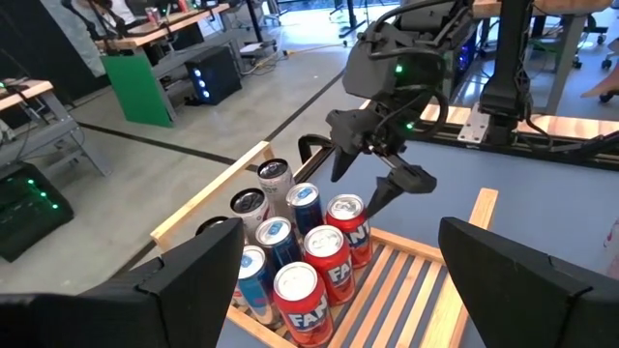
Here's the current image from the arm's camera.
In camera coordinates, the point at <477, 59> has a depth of 268 cm.
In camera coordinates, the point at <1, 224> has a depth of 192 cm.
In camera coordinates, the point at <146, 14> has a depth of 220 cm.
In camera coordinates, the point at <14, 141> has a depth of 180 cm.
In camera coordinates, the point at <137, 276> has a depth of 7 cm.
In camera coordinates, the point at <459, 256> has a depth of 9 cm.
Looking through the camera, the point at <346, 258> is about 41 cm away.
